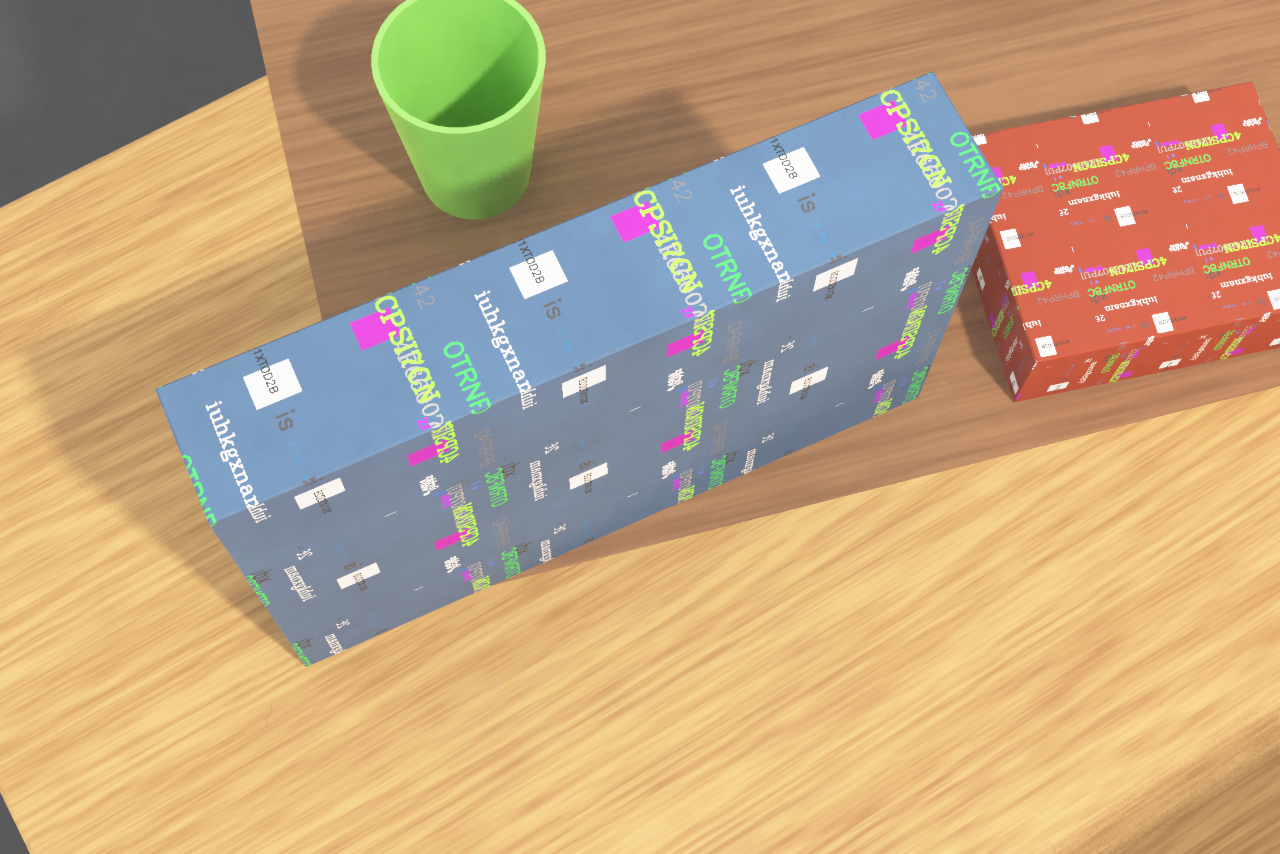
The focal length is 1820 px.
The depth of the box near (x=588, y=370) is 64.4 cm.
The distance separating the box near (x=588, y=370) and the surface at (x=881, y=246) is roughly 11.7 cm.
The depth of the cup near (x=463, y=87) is 87.6 cm.
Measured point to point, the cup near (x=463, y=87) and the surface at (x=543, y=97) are 5.2 cm apart.
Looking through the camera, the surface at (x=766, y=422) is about 78.7 cm away.
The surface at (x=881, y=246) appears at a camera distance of 66.3 cm.
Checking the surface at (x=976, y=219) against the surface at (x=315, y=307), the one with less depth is the surface at (x=976, y=219).
